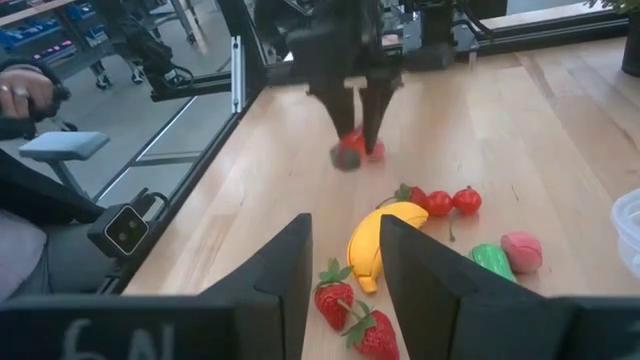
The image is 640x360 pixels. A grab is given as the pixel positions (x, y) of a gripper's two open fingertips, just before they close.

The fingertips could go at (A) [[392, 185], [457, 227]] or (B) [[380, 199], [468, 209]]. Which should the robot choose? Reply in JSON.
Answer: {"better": "A", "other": "finger_hits_object"}

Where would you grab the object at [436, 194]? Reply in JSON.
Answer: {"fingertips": [[423, 241], [430, 183]]}

